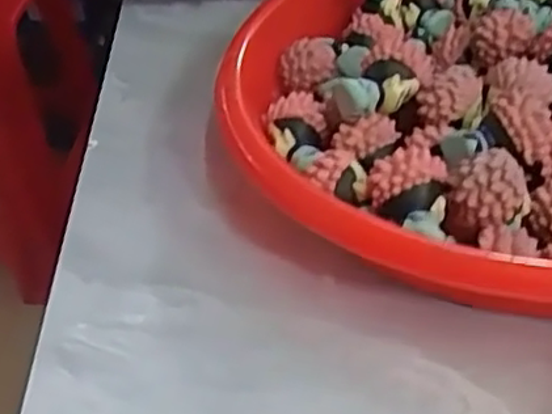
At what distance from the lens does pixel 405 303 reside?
212 millimetres

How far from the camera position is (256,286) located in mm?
221

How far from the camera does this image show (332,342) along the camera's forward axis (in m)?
0.20

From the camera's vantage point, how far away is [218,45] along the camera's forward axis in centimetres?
32.4

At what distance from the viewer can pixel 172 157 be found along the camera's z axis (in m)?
0.27

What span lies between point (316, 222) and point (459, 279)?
0.04m

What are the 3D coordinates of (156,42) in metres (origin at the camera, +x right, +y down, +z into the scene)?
(-0.047, -0.064, 0.332)

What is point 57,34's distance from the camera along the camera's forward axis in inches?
59.07

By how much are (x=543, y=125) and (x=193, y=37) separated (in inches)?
6.32

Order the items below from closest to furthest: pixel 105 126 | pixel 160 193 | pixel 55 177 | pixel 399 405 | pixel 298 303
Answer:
pixel 399 405, pixel 298 303, pixel 160 193, pixel 105 126, pixel 55 177

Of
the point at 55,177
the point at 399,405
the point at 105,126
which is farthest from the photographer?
the point at 55,177

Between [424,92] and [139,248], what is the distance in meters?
0.09

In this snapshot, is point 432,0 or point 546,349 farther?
point 432,0

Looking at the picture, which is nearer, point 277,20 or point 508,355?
point 508,355

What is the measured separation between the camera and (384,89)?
0.24 meters

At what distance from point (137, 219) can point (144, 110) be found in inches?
2.33

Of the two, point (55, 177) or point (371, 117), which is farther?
point (55, 177)

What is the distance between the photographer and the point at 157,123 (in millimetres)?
281

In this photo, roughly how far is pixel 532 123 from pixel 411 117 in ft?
0.13

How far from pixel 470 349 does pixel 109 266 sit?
9.8 centimetres

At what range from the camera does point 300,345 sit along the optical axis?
205 millimetres

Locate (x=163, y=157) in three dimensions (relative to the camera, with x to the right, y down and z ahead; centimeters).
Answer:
(-3.6, -1.5, 26.7)

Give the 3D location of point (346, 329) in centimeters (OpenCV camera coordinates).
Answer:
(1.8, 3.1, 20.7)
